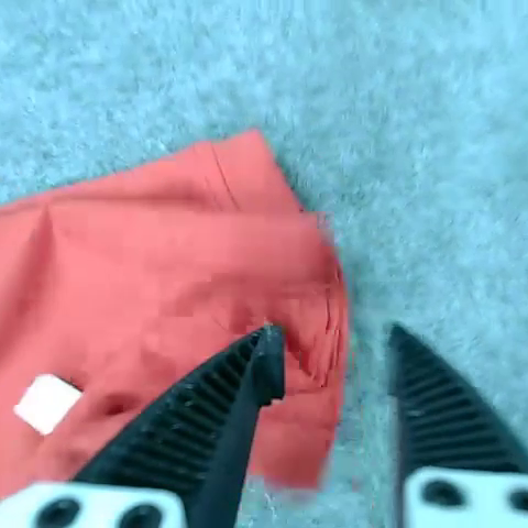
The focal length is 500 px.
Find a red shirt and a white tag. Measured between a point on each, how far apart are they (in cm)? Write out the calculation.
Red shirt: at (131, 286), depth ≈ 20.7 cm
White tag: at (47, 402), depth ≈ 19.6 cm
Gap across the image ≈ 5.3 cm
Depth gap = 20.7 - 19.6 = 1.1 cm
Straight-line distance = √(gap across the image² + depth gap²) = √(5.3² + 1.1²) = 5.4 cm
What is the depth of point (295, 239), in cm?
21.3
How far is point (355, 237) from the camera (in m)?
0.231
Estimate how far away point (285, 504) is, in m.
0.214
